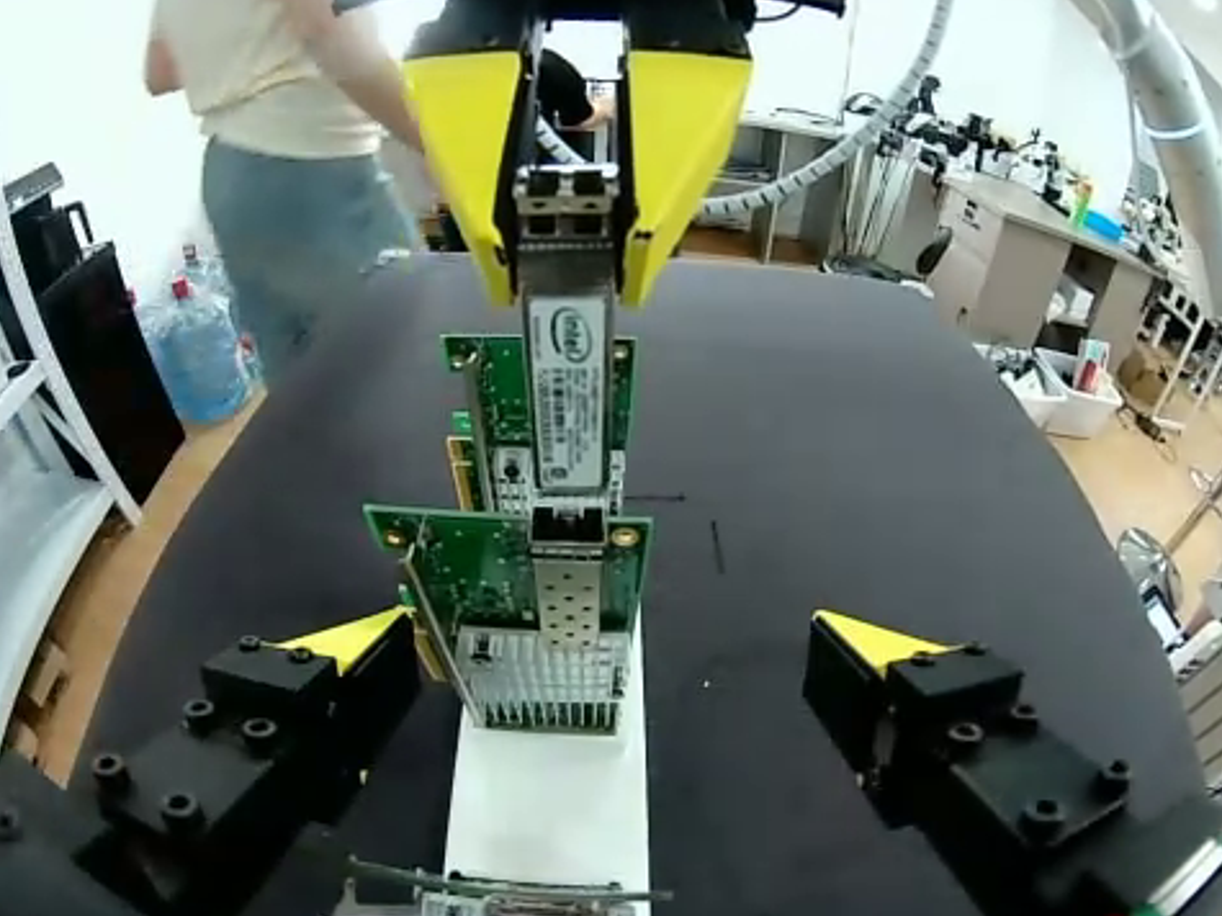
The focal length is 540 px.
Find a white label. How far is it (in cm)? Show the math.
Position in the image: (569, 338)
Opposite edges: (531, 393), (605, 393)
Size in pixels = 605 - 531 = 74 px
True size ≈ 1.5 cm
Distance from the camera = focal length × true size / size in pixels = 540 × 1.5 / 74 = 10.9 cm
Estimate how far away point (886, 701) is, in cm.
6.8
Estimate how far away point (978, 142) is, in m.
1.478
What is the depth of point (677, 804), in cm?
18.4
